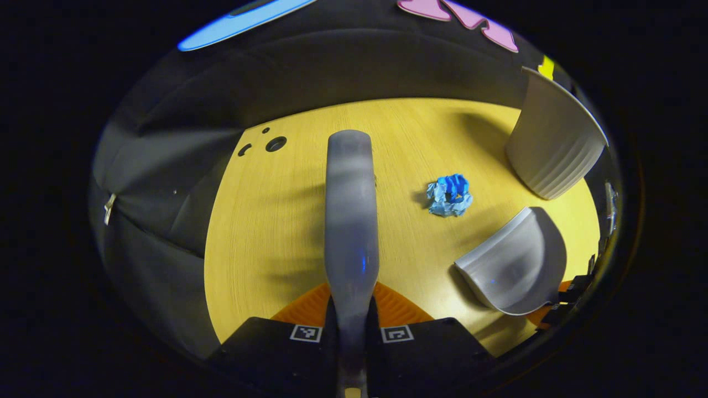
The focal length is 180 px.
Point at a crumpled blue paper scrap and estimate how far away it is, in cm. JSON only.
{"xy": [449, 195], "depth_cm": 22.3}
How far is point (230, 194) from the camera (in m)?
0.295
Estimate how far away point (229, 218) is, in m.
0.267
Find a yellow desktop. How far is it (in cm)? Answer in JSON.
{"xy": [265, 232], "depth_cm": 24.5}
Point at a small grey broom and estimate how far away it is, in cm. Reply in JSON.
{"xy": [349, 210], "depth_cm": 11.1}
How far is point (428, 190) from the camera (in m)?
0.226
